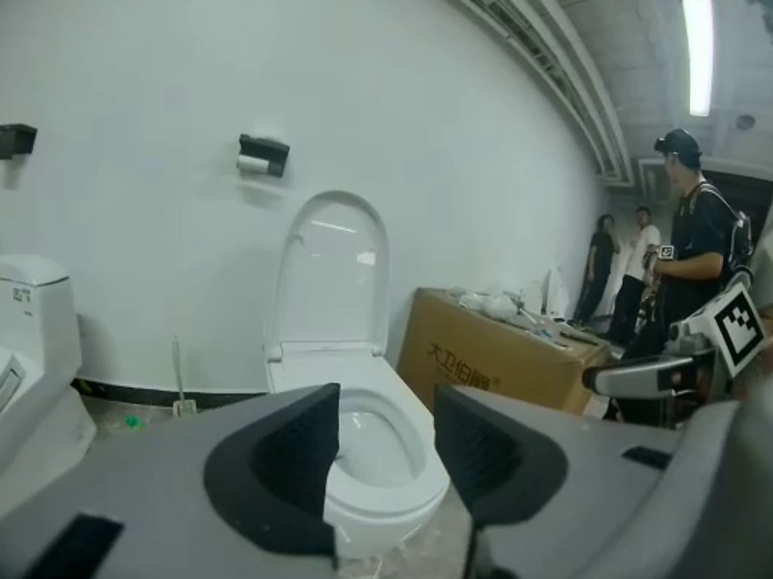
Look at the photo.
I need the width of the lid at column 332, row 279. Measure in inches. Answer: 13.9 inches, roughly.
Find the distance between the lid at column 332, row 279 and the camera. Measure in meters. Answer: Close to 0.712 meters.
